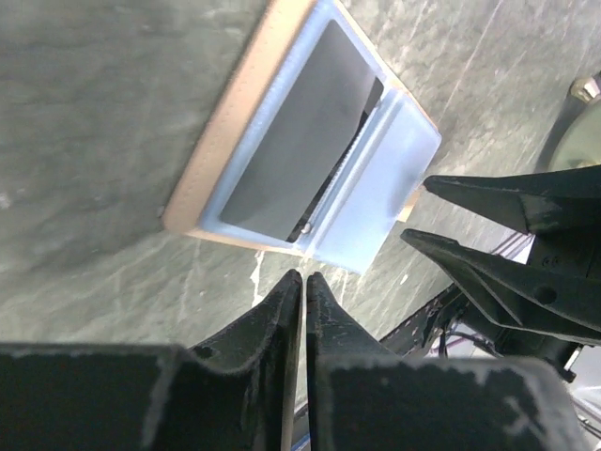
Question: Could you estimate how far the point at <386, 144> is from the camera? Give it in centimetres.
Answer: Approximately 20.8 centimetres

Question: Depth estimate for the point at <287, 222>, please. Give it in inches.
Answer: Approximately 7.5 inches

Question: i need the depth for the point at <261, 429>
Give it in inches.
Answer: Approximately 2.5 inches

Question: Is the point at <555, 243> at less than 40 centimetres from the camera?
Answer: Yes

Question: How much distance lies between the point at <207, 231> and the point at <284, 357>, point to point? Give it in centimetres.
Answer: Approximately 8.1 centimetres

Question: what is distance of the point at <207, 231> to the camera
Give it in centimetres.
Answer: Approximately 16.5 centimetres

